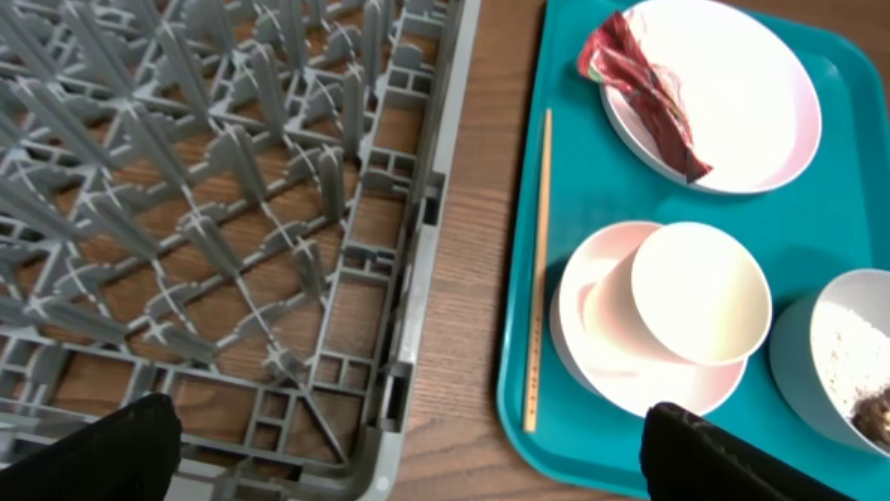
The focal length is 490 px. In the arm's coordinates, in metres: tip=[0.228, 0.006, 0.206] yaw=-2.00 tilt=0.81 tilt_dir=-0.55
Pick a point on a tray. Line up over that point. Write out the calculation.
Tray: at (811, 228)
Where the gripper would land: (372, 423)
Offset right in the image ~ 0.343 m
Offset up in the image ~ 0.148 m
Image right, in the arm's axes = (cos(yaw), sin(yaw)) = (cos(-2.00), sin(-2.00)) = (-0.416, -0.909)
Image up, in the arm's axes = (-sin(yaw), cos(yaw)) = (0.909, -0.416)
Move = offset right * image right + offset up * image up = 0.343 * (-0.416, -0.909) + 0.148 * (0.909, -0.416) = (-0.008, -0.373) m
Target = tip + move = (0.228, 0.006) + (-0.008, -0.373) = (0.220, -0.367) m
Length of the move = sqrt((-0.008)**2 + (-0.373)**2) = 0.373 m
Already lined up (within 0.02 m)? 0.373 >= 0.02, so no
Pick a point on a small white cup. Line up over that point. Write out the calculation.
Small white cup: at (678, 307)
Where the gripper would land: (372, 423)
Offset right in the image ~ 0.153 m
Offset up in the image ~ 0.057 m
Image right, in the arm's axes = (cos(yaw), sin(yaw)) = (cos(-2.00), sin(-2.00)) = (-0.416, -0.909)
Image up, in the arm's axes = (-sin(yaw), cos(yaw)) = (0.909, -0.416)
Move = offset right * image right + offset up * image up = 0.153 * (-0.416, -0.909) + 0.057 * (0.909, -0.416) = (-0.012, -0.163) m
Target = tip + move = (0.228, 0.006) + (-0.012, -0.163) = (0.216, -0.157) m
Length of the move = sqrt((-0.012)**2 + (-0.163)**2) = 0.163 m
Already lined up (within 0.02 m)? 0.163 >= 0.02, so no
